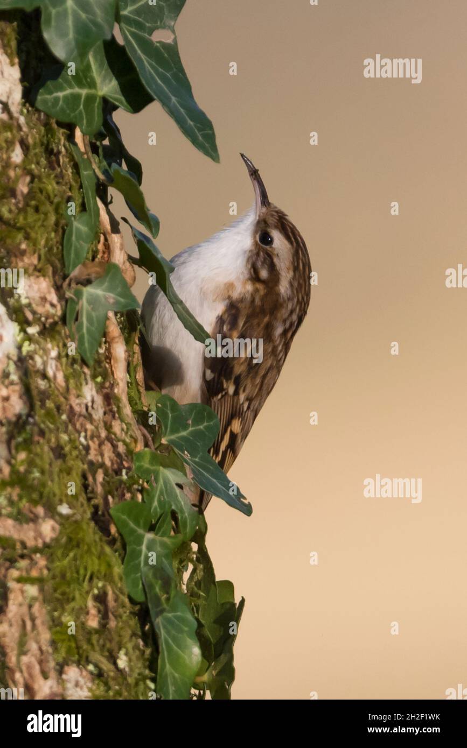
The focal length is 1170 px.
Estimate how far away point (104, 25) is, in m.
0.210
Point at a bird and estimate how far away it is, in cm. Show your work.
Pixel: (231, 309)
Endpoints: (195, 503), (258, 171)
Size in pixels = sqrt((258 - 195)^2 + (503 - 171)^2) = 338 px
True size ≈ 9.3 cm
Depth = focal length * true size / size in pixels = 1170 * 9.3 / 338 = 32.2 cm
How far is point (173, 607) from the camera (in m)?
0.225
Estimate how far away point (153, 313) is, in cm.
29.5
